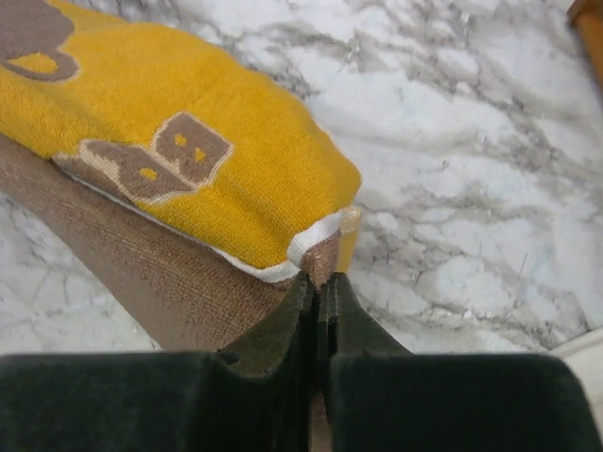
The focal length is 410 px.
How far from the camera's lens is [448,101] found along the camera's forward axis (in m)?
0.37

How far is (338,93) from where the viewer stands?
0.38m

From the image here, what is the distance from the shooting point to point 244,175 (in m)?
0.17

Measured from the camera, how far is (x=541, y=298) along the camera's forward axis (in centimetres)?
32.8

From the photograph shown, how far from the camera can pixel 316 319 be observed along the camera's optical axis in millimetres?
104

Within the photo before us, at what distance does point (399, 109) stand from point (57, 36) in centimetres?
26.2

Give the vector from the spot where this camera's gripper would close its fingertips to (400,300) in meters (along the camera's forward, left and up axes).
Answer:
(0.193, -0.077, -0.045)

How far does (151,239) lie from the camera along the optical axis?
6.53 inches

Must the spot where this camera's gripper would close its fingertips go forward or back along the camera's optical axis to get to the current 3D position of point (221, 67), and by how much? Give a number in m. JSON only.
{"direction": "forward", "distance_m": 0.055}

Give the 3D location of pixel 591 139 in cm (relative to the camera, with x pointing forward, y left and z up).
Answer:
(34.5, -26.4, 7.9)

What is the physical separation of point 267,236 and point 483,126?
0.29 meters

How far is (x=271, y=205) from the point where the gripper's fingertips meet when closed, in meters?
0.03

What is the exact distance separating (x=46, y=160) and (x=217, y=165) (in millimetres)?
73

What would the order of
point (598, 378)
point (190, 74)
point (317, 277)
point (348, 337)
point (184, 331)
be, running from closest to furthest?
point (348, 337) → point (317, 277) → point (184, 331) → point (190, 74) → point (598, 378)

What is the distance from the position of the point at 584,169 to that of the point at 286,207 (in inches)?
12.72

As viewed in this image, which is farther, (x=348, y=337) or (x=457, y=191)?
(x=457, y=191)

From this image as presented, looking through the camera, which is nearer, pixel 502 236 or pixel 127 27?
pixel 127 27

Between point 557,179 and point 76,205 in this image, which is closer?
point 76,205

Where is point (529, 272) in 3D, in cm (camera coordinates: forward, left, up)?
(33.3, -19.6, -4.0)

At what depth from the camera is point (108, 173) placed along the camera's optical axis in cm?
16.9

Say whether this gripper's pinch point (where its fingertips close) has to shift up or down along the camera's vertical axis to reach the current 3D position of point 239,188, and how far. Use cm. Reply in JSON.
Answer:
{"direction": "up", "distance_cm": 3.4}

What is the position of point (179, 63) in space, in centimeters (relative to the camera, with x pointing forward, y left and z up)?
(20.4, 5.9, 7.9)

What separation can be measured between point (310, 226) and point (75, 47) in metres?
0.16

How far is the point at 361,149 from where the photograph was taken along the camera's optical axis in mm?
368

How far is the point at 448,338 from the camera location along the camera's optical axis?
332mm

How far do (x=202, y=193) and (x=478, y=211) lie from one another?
268 millimetres

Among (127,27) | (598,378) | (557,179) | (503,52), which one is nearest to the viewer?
(127,27)
